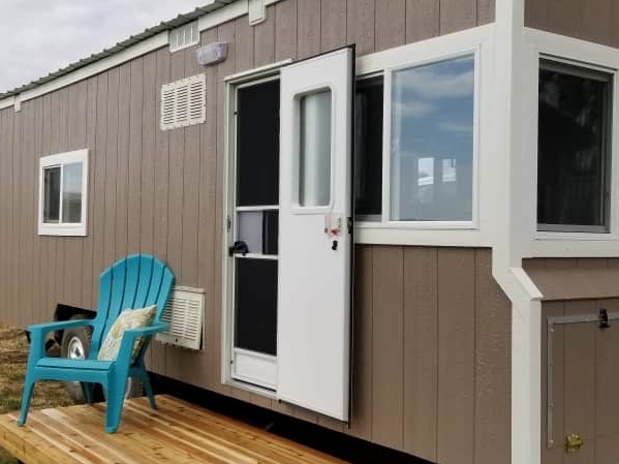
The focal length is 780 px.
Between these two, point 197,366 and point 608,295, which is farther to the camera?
point 197,366

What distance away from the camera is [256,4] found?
13.8 ft

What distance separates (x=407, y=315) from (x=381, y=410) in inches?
17.3

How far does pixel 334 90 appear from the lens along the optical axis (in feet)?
11.5

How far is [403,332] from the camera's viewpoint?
3.23 m

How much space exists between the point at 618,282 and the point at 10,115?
6.15 meters

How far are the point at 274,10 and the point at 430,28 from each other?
121cm

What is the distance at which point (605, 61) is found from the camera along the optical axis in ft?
10.5

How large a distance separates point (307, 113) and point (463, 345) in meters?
1.45

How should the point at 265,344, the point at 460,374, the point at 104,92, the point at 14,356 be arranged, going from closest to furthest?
the point at 460,374 < the point at 265,344 < the point at 104,92 < the point at 14,356

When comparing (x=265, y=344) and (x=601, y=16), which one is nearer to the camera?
(x=601, y=16)

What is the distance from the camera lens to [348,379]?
3.39m

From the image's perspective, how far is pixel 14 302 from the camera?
286 inches

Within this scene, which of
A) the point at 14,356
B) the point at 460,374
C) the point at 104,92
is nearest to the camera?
the point at 460,374

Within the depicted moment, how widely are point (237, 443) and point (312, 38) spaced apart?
2.01 metres

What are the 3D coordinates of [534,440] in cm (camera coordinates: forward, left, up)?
(273, -80, -74)

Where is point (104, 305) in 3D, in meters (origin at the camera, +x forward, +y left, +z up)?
(5.23, 1.36, -0.49)

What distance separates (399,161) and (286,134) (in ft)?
2.37

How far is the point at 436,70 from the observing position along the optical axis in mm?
3144

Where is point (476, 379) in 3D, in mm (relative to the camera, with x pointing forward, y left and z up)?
(2899, -632, -557)

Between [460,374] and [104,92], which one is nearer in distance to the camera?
[460,374]

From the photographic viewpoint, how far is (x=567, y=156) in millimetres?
3134

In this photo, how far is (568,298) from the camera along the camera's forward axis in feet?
9.28
